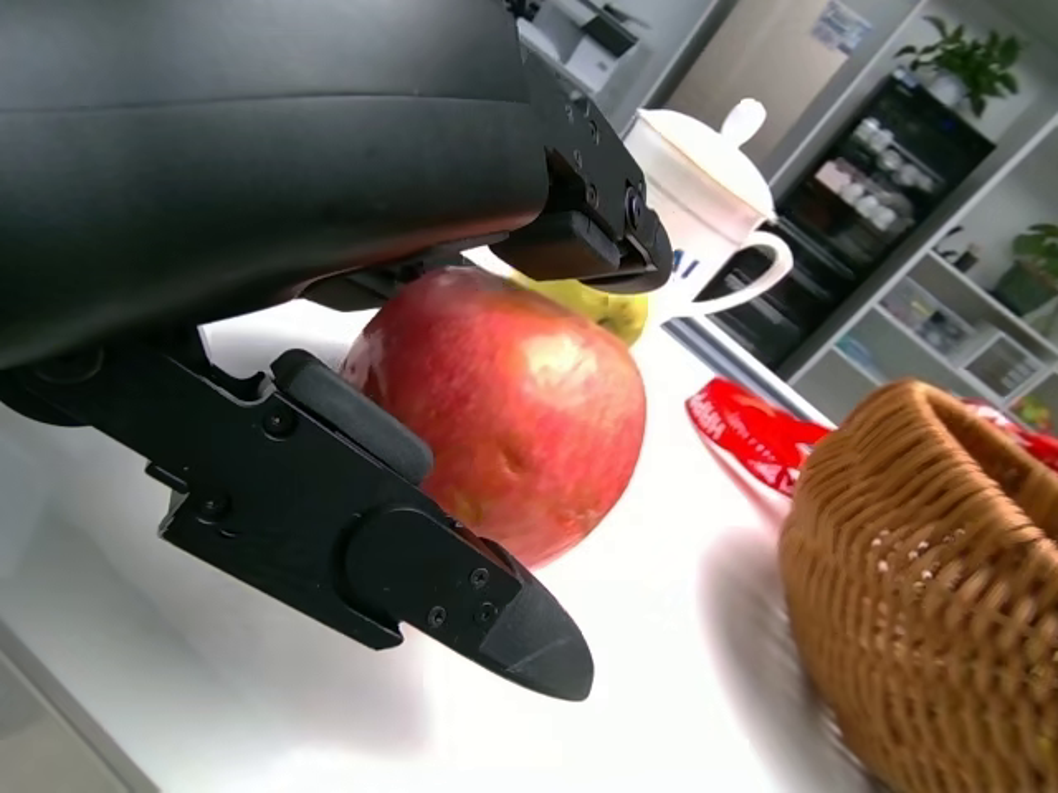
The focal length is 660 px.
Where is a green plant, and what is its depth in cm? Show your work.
Pixel: (982, 61)
Opposite edges: (939, 34), (1018, 92)
Size in the image = sqrt((1018 - 939)**2 + (92 - 34)**2) = 98 px
True size ~ 45.9 cm
Distance = focal length * true size / size in the image = 660 * 45.9 / 98 = 309.1 cm
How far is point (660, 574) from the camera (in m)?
0.218
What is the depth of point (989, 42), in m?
2.904
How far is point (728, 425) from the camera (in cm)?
32.7
